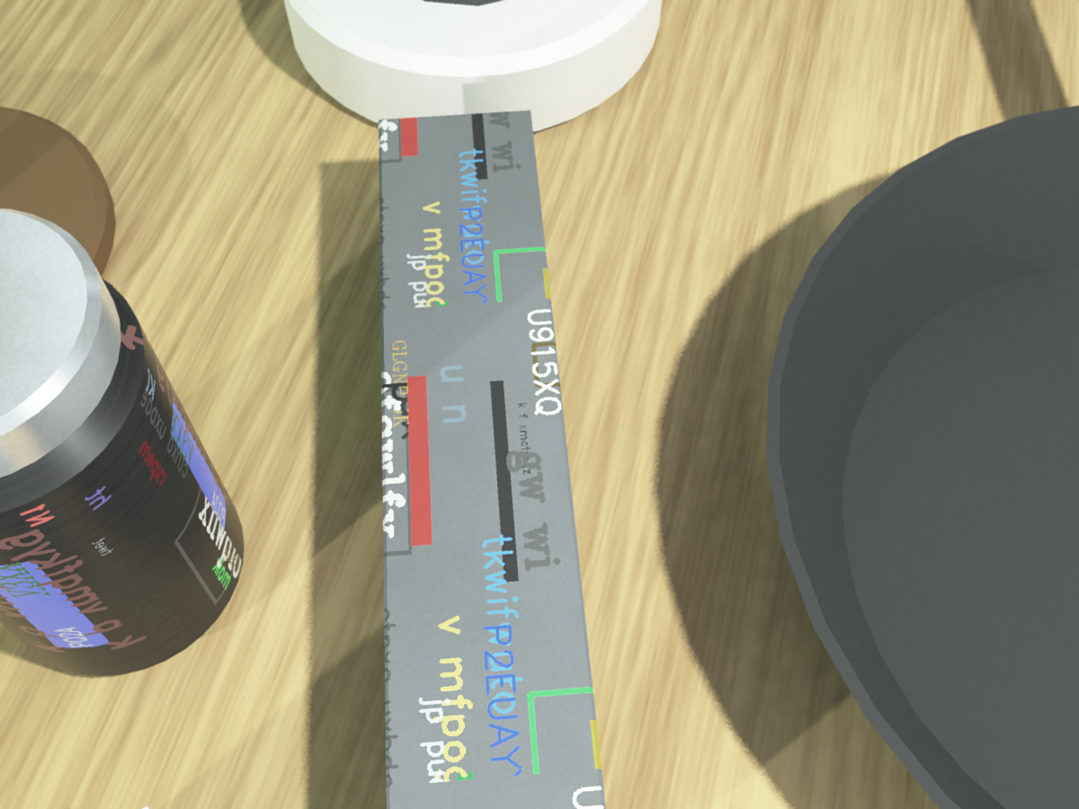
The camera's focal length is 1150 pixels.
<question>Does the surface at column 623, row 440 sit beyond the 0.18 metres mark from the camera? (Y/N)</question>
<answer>Y.</answer>
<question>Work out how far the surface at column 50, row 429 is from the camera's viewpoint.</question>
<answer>About 0.204 metres.</answer>
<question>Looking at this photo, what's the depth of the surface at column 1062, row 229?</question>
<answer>About 0.343 metres.</answer>
